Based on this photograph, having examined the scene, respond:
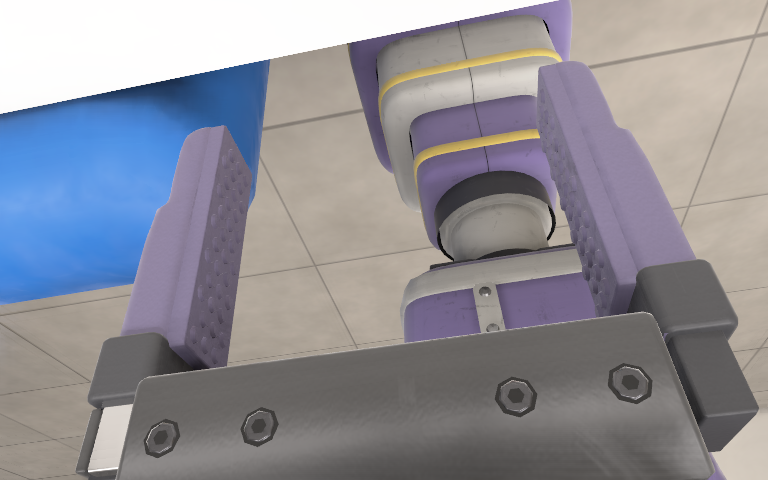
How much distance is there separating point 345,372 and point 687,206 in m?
1.906

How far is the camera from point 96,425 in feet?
0.273

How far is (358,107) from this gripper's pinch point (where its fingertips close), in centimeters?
125.2

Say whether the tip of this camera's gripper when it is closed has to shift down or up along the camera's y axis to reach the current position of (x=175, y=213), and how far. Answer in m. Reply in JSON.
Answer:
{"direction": "down", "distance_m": 0.021}

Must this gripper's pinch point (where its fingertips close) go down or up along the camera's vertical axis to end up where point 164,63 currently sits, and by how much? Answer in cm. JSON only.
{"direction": "up", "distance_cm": 7.9}

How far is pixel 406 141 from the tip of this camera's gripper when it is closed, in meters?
0.498

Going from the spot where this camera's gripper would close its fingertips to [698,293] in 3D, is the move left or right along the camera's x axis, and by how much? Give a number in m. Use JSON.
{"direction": "right", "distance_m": 0.044}

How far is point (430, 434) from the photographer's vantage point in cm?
6.4

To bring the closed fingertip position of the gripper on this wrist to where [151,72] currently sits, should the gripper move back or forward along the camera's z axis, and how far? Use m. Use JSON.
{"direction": "forward", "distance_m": 0.209}

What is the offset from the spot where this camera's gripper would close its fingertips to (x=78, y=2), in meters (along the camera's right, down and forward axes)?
(-0.165, -0.102, 0.172)

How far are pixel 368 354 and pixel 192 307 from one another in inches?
1.56

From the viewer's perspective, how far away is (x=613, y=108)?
54.80 inches

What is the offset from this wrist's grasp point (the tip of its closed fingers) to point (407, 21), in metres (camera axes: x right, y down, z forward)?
(0.014, -0.099, 0.192)

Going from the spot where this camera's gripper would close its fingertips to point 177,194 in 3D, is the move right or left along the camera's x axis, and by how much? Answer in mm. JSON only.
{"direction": "left", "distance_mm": 42}

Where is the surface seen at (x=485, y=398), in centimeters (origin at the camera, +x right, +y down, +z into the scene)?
(1.2, 1.9, 6.6)

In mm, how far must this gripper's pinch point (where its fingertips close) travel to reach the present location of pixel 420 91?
463

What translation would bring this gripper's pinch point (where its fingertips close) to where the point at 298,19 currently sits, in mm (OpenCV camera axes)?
(-48, -99, 188)

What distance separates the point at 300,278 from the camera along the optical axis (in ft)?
6.270

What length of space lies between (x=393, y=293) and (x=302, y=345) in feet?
1.725

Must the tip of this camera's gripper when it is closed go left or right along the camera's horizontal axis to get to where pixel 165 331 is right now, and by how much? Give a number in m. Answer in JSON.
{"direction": "left", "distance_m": 0.036}
